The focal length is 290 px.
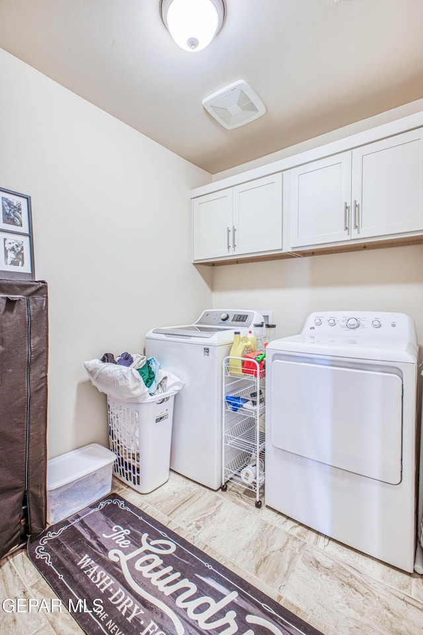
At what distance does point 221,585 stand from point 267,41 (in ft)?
8.39

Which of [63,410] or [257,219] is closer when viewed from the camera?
[63,410]

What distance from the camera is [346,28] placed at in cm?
138

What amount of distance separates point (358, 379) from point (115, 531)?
1.46 meters

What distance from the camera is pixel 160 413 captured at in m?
1.82

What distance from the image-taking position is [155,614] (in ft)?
3.60

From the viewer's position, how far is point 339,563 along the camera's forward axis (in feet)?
4.34

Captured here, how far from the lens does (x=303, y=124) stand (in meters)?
2.10

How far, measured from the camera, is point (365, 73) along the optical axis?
1642mm

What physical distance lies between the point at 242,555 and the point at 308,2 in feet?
8.35

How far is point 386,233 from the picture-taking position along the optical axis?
1703 millimetres

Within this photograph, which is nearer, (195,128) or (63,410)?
(63,410)

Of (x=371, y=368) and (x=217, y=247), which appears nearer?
(x=371, y=368)

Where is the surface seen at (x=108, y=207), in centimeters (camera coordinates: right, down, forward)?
(-72, -77, 201)

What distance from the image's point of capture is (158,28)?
4.53ft

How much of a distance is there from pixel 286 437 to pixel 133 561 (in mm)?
930

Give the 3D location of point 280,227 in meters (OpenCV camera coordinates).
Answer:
(0.51, -0.66, 2.11)

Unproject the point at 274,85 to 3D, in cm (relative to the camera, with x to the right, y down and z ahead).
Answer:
(38, -141, 174)

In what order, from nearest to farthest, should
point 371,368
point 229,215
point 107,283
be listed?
point 371,368 → point 107,283 → point 229,215

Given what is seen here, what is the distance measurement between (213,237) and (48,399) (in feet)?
5.75

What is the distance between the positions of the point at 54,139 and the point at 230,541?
2455mm

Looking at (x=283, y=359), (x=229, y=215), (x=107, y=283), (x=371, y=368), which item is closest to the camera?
(x=371, y=368)

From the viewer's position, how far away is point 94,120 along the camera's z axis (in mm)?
1915
